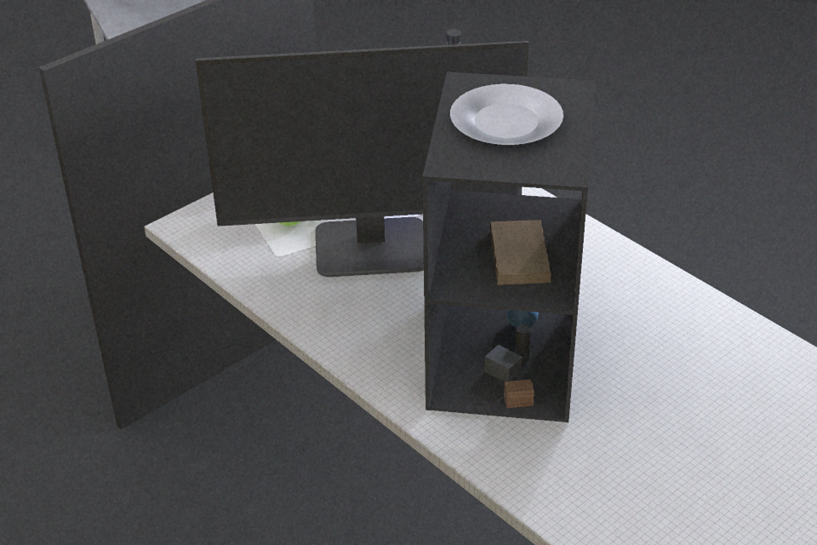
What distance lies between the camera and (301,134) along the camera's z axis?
247.5 centimetres

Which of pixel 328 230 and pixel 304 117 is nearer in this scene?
pixel 304 117

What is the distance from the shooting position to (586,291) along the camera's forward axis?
8.357 feet

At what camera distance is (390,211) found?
102.43 inches

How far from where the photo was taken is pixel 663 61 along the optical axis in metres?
4.778

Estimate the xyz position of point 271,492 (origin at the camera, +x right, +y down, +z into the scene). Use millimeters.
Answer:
(-329, 530, 3231)

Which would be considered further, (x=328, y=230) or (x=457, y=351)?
(x=328, y=230)

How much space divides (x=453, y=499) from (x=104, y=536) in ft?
2.703

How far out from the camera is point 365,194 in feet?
8.438

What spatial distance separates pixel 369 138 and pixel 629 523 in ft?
2.817

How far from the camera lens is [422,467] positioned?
3.287m

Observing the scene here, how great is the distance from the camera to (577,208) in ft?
7.670

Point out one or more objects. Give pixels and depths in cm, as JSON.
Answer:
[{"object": "box", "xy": [519, 252], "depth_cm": 220.7}]

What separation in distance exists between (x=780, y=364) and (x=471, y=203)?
0.619 m

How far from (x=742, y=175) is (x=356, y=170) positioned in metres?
2.046

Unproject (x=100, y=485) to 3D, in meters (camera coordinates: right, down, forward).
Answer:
(-0.747, 0.518, 3.258)

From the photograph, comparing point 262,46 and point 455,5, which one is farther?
point 455,5

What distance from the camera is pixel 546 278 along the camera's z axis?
2174 mm
